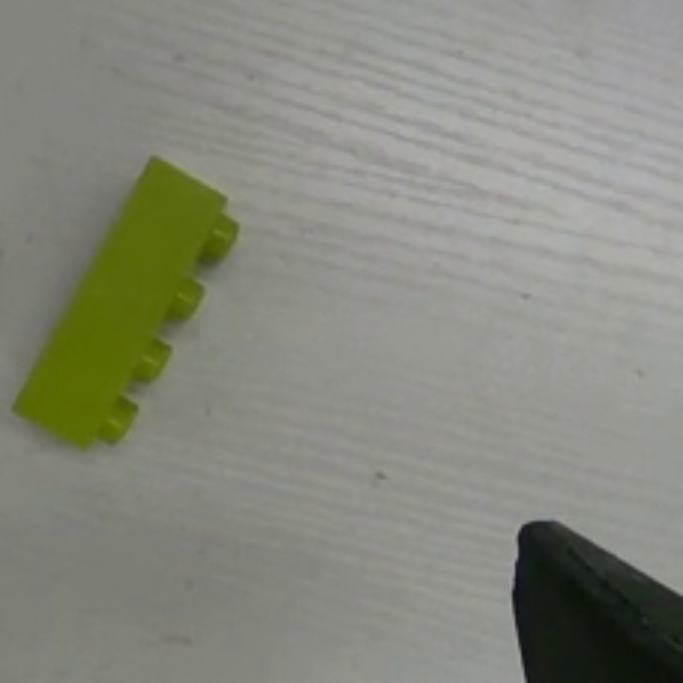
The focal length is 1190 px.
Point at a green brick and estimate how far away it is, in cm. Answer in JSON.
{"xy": [172, 229], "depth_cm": 25.6}
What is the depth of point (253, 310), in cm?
28.7
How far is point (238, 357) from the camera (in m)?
0.287
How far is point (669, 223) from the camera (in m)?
0.284
